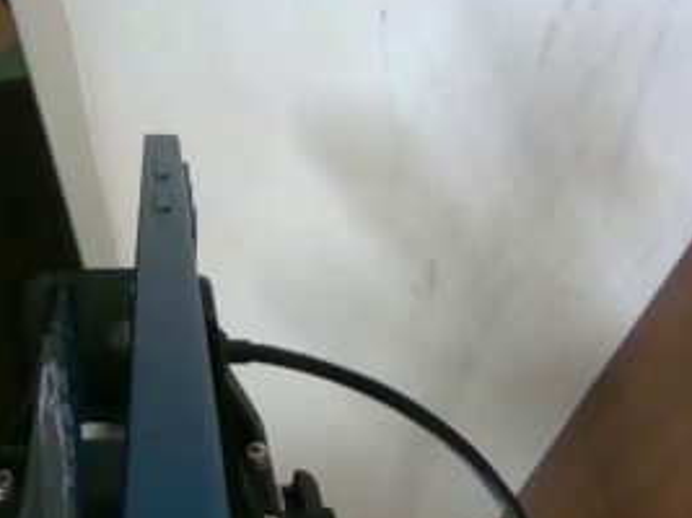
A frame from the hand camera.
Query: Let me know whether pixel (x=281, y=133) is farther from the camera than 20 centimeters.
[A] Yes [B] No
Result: [A] Yes
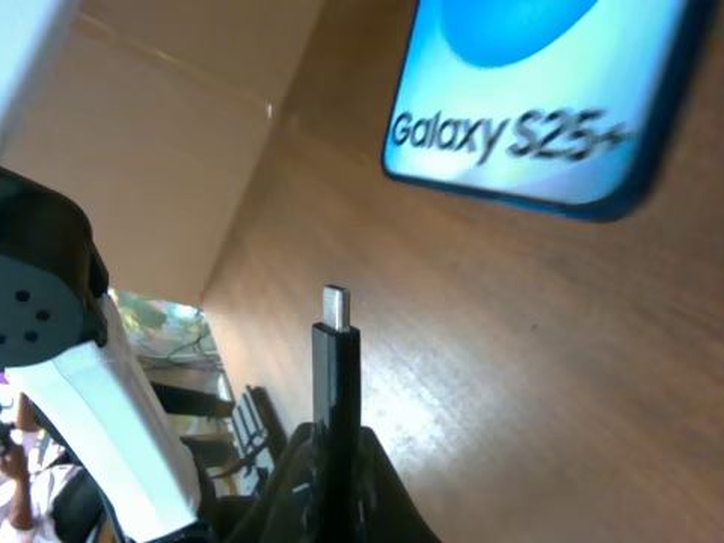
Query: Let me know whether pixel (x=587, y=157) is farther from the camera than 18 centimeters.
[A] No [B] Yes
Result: [A] No
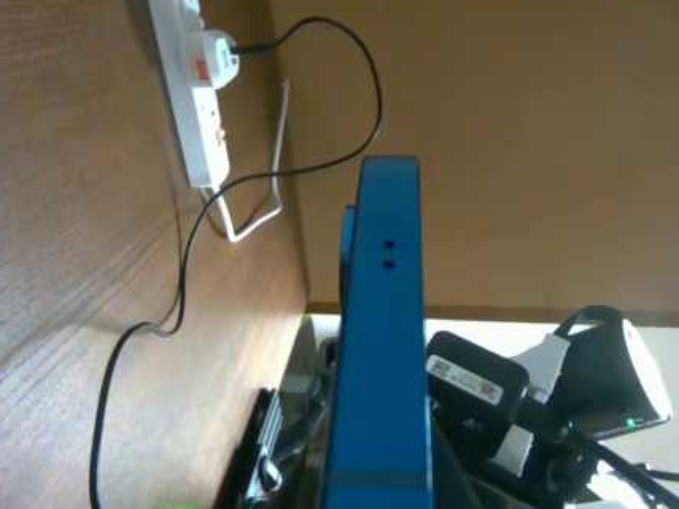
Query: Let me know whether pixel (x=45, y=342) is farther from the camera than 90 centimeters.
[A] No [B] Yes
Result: [A] No
